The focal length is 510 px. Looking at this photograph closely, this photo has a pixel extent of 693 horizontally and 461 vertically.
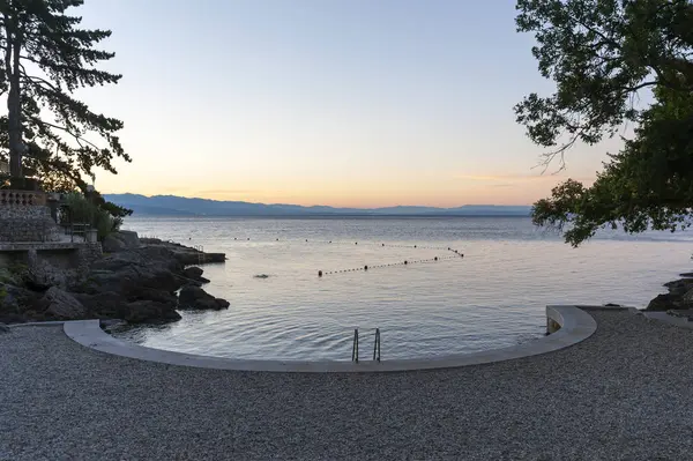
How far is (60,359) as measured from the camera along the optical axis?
1106cm

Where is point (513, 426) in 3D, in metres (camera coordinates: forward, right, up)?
(7.33, 2.39, -2.82)

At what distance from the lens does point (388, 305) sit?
29.6 meters

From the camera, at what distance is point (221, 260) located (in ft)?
197

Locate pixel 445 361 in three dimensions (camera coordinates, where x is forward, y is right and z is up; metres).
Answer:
(10.91, 2.11, -2.79)

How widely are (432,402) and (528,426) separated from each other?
160 cm

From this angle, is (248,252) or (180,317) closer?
(180,317)

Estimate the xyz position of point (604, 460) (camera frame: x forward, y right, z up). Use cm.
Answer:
(626, 316, -281)

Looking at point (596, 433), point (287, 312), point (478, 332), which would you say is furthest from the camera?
point (287, 312)

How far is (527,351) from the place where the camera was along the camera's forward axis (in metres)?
11.6

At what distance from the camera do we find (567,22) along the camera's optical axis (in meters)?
15.1

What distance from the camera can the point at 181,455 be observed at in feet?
21.0

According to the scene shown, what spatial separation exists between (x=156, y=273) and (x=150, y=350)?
19975mm

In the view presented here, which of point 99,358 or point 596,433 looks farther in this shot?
point 99,358

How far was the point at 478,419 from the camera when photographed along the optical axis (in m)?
7.61

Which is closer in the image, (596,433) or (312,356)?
(596,433)

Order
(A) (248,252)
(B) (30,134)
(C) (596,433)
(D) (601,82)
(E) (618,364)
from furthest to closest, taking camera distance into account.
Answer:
(A) (248,252), (B) (30,134), (D) (601,82), (E) (618,364), (C) (596,433)

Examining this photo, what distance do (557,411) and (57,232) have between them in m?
29.1

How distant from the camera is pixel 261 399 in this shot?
28.2 ft

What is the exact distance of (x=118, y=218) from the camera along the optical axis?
1665 inches

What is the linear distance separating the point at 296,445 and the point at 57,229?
94.9ft

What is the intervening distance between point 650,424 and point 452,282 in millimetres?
32982

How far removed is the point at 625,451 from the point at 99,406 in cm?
769
